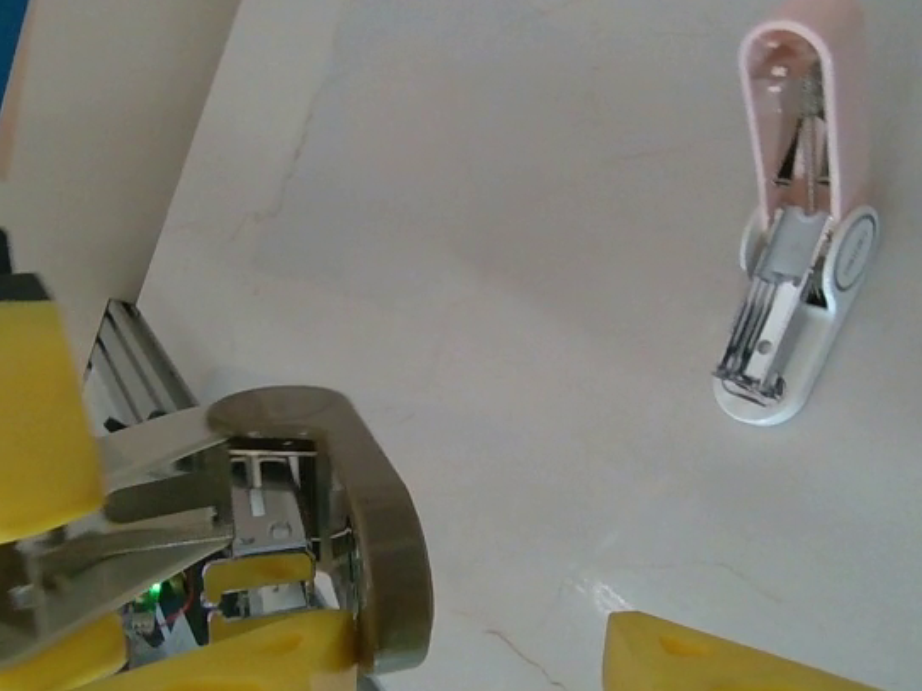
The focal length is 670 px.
- Compute the lateral displacement of the stapler at pixel (800,267) from the center of the fingertips. Give it in cm. Count left as positive.
= -8.7
- Would moving the gripper 5 centimetres in its pointing direction leave it still before the stapler at pixel (800,267)? Reply YES or NO.
= YES
- Am I supposed to move up or down in my camera frame to point at the stapler at pixel (800,267)?
= up
